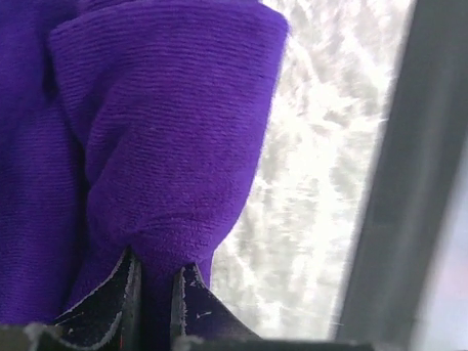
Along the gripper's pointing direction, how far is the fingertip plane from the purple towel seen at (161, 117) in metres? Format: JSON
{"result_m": 0.013}
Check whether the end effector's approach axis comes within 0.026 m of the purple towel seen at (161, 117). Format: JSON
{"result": false}
